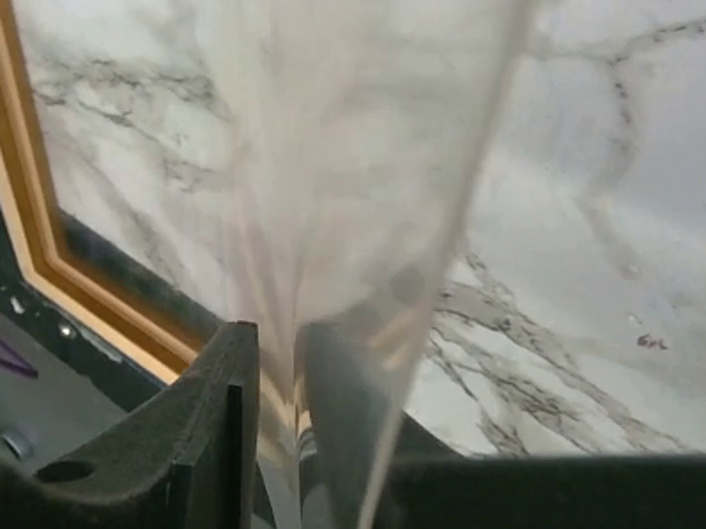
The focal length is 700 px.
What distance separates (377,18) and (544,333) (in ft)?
0.331

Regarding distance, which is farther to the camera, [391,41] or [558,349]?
[558,349]

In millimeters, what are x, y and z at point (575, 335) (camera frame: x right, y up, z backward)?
(63, -20, -201)

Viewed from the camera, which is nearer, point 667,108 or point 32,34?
point 667,108

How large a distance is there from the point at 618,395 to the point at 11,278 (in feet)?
1.216

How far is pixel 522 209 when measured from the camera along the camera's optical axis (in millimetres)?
187

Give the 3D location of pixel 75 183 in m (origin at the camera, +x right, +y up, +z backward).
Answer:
(-0.132, 0.039, -0.321)

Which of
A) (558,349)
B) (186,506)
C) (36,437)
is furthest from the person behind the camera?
(36,437)

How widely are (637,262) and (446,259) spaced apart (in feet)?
0.172

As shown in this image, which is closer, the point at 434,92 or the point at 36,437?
the point at 434,92

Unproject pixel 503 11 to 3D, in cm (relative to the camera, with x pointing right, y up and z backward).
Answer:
(3.4, 5.7, -15.8)

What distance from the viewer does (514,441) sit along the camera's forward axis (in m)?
0.241

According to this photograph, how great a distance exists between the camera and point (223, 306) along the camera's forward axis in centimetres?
30.3

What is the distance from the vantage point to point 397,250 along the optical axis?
0.218m

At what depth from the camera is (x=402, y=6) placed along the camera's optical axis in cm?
17.1

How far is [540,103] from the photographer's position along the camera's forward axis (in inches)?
6.60

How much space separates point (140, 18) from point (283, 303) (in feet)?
0.384

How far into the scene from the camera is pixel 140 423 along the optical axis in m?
0.088

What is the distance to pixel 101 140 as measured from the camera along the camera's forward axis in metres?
0.287

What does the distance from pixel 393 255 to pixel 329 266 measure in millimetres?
30

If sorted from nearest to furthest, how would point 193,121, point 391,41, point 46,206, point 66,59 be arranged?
point 391,41
point 193,121
point 66,59
point 46,206

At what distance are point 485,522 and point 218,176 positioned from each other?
0.232 m

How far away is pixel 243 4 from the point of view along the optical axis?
0.663 ft
